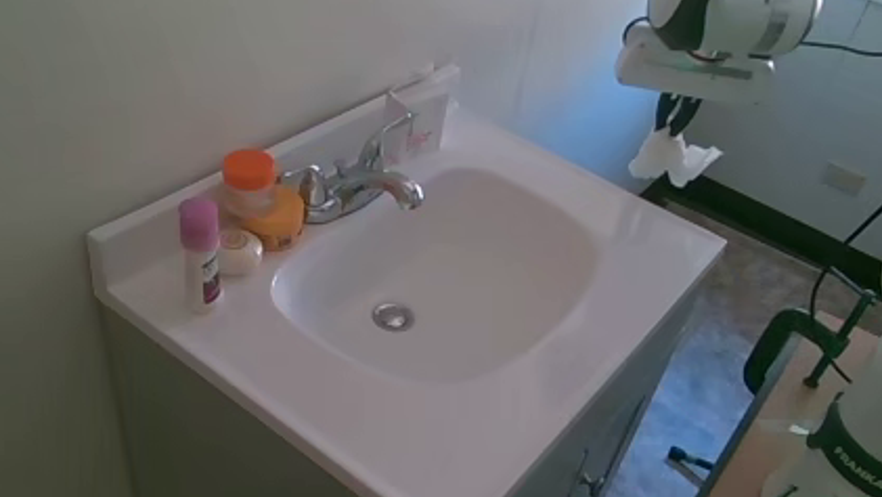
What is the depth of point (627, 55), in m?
1.050
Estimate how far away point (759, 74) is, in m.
1.054
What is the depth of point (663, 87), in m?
1.081
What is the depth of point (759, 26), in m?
0.874
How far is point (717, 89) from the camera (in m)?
1.077
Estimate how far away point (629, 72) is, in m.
1.068
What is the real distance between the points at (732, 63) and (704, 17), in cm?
20.9
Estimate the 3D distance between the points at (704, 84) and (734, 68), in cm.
4.0
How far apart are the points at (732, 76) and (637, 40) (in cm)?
13.6
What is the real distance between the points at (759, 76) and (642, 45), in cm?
16.0
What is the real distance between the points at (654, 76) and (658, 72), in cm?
0.8
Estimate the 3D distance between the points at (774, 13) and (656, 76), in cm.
21.3
